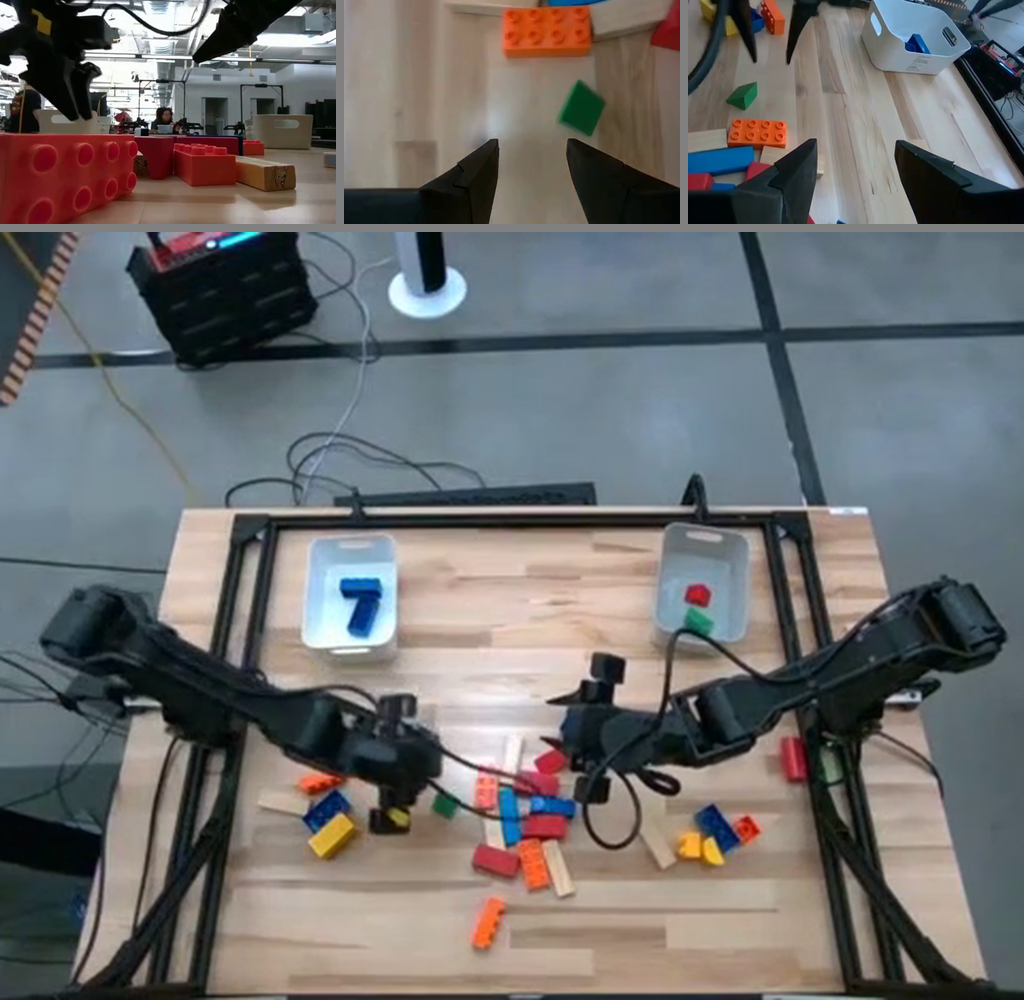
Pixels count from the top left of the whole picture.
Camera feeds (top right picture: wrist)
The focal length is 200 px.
How far must I translate sideways so my jaws align with the orange flat brick at pixel column 757, row 132 (cm)? Return JSON. Count right as positive. Answer: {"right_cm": -10.7}
i need the depth for the orange flat brick at pixel column 757, row 132
(in cm) Return JSON. Answer: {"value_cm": 23.8}
